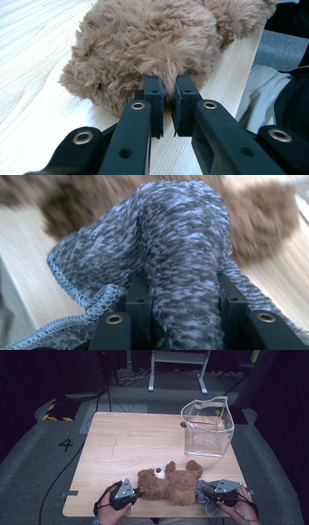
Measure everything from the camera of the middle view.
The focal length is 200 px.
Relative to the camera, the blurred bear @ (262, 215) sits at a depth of 0.196 metres.
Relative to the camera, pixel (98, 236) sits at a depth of 0.111 metres.
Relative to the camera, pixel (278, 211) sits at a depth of 0.195 metres.
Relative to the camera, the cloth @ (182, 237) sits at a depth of 0.084 metres.
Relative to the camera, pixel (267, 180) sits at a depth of 0.254 metres.
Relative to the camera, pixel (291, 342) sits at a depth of 0.056 metres.
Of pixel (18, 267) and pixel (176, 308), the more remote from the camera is pixel (18, 267).
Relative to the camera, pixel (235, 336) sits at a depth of 0.074 metres.
